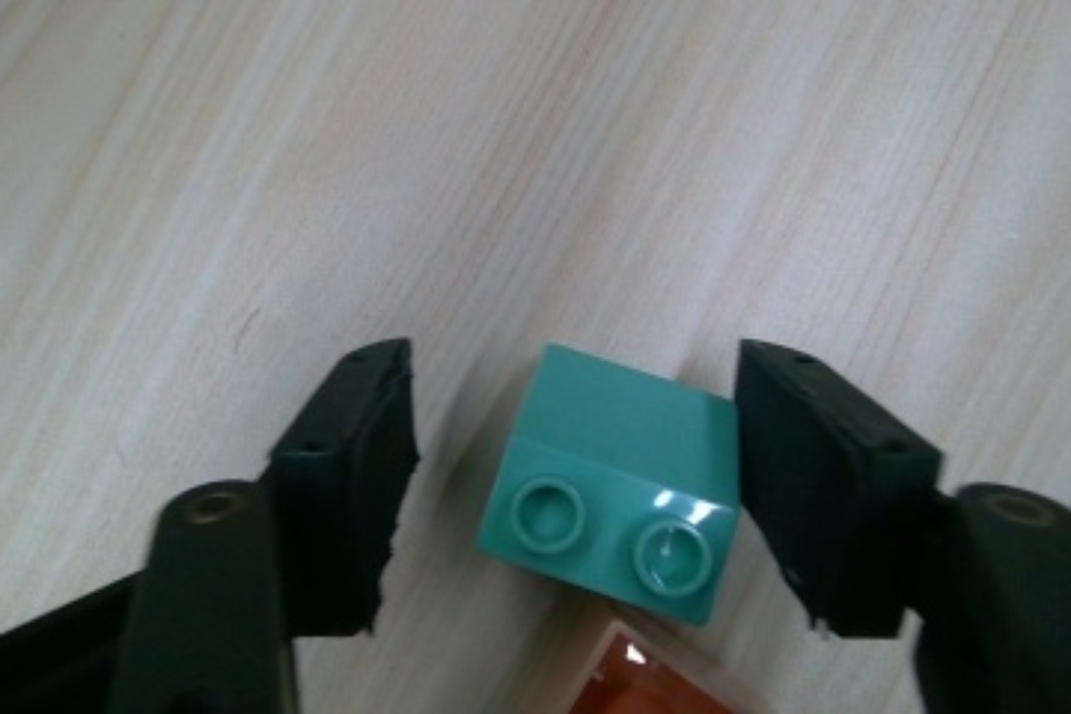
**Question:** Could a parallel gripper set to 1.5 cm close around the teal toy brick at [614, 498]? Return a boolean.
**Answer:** False

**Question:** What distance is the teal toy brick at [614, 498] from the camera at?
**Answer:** 8.2 cm.

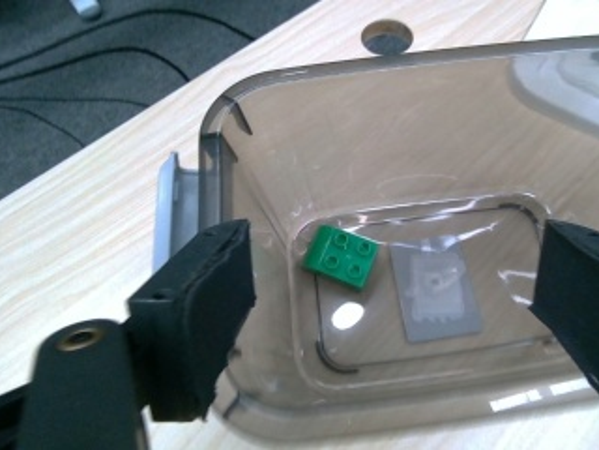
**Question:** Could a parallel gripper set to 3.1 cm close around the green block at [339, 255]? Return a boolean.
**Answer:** False

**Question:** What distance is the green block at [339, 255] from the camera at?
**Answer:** 27.2 cm.

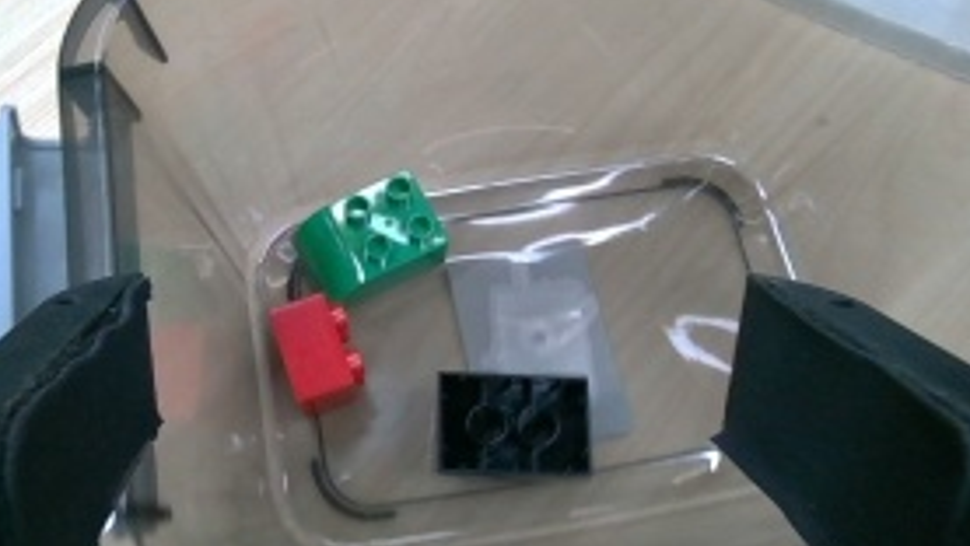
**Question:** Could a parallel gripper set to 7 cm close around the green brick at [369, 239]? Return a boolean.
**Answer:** True

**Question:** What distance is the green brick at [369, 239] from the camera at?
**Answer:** 26.1 cm.

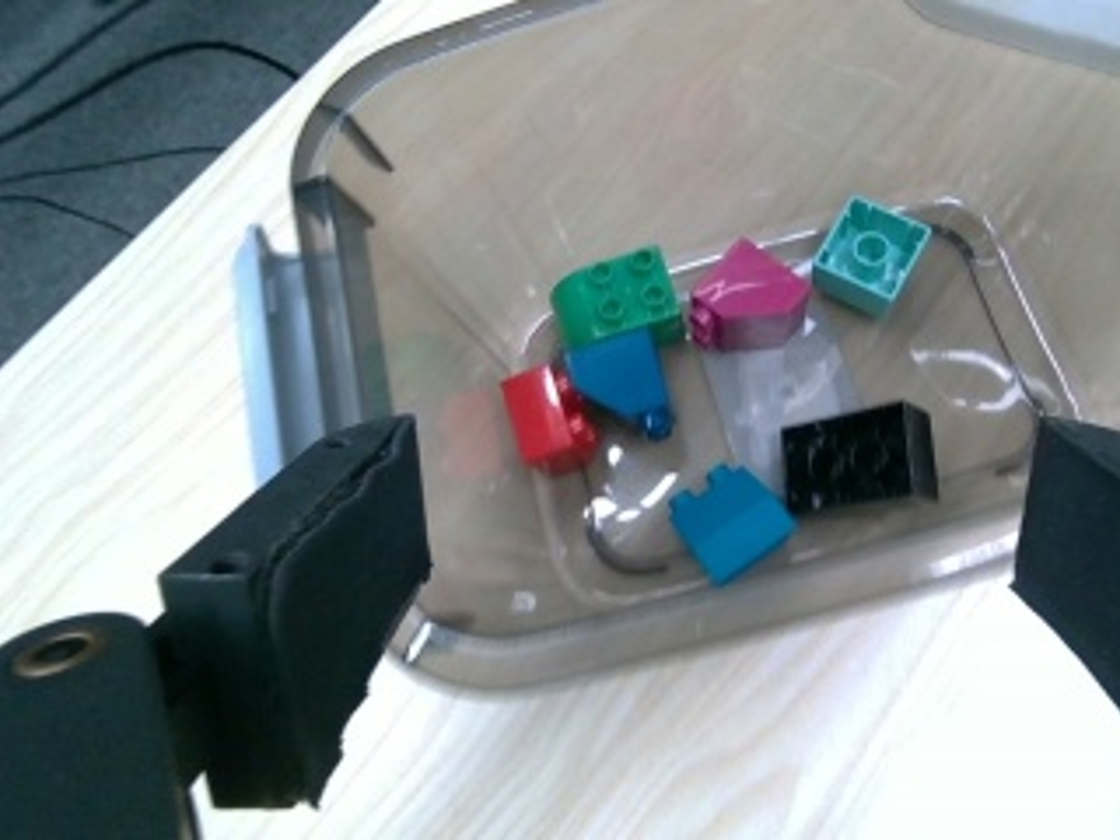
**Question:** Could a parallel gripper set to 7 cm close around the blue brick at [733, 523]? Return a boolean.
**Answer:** True

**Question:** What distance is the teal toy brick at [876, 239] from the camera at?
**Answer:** 27.6 cm.

